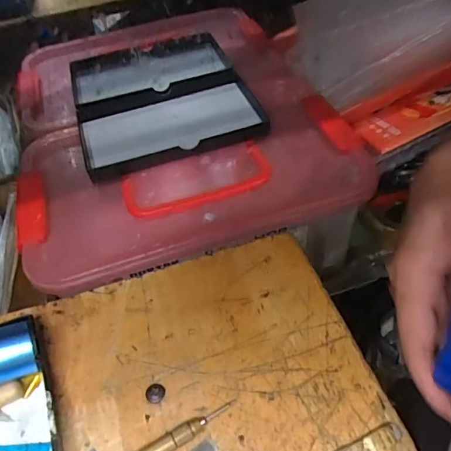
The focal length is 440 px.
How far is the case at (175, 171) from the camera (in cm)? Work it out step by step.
Edge pixels: (22, 264), (376, 161)
Actual span ≈ 39.2 cm
Span in the image = √((376 − 22)² + (264 − 161)²) = 369 px
Distance = focal length × actual span / span in the image = 440 × 39.2 / 369 = 46.7 cm
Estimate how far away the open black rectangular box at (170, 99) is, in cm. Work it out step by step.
Edge pixels: (84, 160), (267, 113)
Actual span ≈ 20.4 cm
Span in the image = √((267 − 84)² + (160 − 113)²) = 189 px
Distance = focal length × actual span / span in the image = 440 × 20.4 / 189 = 47.5 cm
